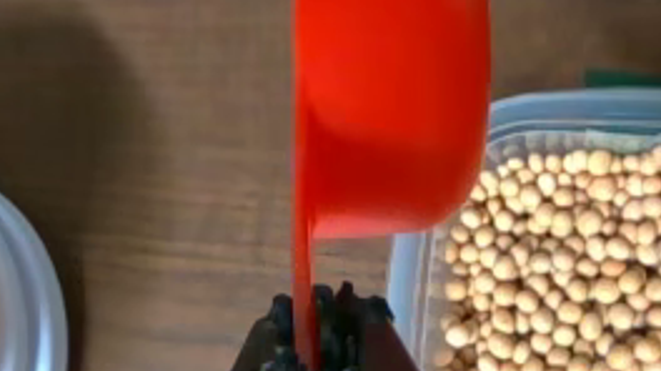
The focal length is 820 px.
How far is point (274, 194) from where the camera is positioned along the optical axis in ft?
1.04

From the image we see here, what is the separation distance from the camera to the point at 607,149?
0.24m

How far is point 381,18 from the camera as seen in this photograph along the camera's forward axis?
95mm

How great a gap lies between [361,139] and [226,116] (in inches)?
9.32

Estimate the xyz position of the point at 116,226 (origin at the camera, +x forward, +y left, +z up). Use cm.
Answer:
(33.3, 8.7, -1.6)

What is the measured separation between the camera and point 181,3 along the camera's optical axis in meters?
0.34

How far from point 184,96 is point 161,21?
36 mm

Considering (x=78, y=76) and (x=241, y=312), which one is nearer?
(x=241, y=312)

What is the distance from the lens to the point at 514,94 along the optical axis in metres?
0.30

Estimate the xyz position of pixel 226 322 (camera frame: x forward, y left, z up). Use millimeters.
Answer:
(316, 40, -51)

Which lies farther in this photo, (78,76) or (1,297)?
(78,76)

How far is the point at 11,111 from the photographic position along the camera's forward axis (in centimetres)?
35.3

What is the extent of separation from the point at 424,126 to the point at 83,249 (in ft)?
0.87

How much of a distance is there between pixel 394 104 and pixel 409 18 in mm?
10

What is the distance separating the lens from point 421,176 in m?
0.10

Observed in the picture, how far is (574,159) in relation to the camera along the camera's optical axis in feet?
0.80

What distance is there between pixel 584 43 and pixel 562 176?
7.4cm

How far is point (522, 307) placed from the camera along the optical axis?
0.24 m

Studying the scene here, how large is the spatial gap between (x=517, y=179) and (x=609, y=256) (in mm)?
34

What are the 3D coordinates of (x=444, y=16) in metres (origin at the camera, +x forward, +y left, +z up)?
(0.096, -0.014, 0.020)
